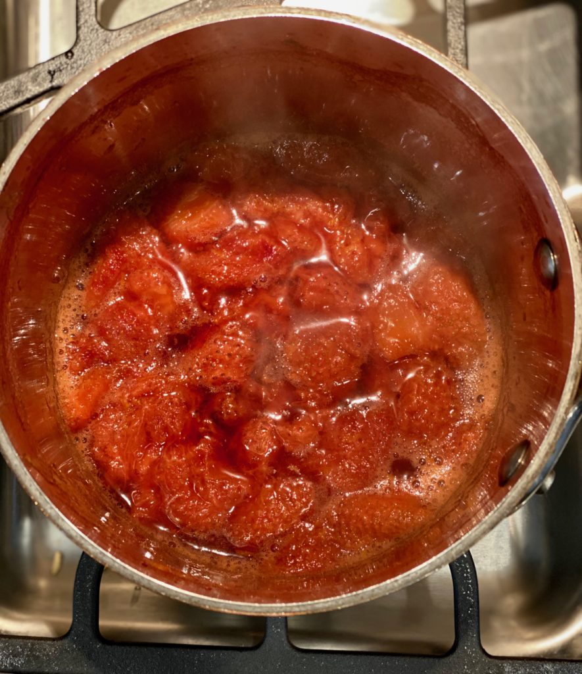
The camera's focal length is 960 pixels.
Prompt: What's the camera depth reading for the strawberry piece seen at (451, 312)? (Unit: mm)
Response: 303 mm

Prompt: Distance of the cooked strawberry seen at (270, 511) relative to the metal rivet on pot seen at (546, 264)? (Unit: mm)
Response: 109 mm

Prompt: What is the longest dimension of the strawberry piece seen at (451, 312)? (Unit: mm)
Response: 33 mm

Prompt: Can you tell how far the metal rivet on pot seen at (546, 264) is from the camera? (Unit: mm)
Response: 269 mm

